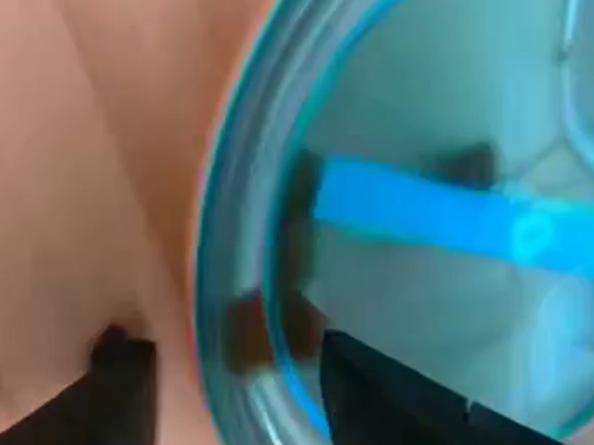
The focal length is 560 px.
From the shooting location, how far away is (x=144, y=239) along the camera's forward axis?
0.103 m

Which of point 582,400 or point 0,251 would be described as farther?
point 582,400

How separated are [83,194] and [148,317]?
1.08 inches

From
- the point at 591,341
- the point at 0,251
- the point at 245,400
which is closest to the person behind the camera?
the point at 0,251

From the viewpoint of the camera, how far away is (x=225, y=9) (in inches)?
3.89

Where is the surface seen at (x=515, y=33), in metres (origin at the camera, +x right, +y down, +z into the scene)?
(0.041, -0.036, 0.119)

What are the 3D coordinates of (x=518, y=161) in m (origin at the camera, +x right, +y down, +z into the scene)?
(0.045, -0.012, 0.128)

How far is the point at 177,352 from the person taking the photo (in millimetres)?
111

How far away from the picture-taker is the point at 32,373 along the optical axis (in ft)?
0.325

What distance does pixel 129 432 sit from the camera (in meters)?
0.072

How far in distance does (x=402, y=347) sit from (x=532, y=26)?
69 millimetres

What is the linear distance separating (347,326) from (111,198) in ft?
0.185

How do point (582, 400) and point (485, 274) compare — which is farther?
point (582, 400)

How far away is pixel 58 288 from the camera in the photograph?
3.83 inches

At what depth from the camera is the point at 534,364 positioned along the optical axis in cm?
14.8

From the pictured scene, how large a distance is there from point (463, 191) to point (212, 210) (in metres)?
0.054

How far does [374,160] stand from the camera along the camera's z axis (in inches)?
4.48

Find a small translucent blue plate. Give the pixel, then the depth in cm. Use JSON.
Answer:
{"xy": [475, 148], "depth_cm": 12.3}
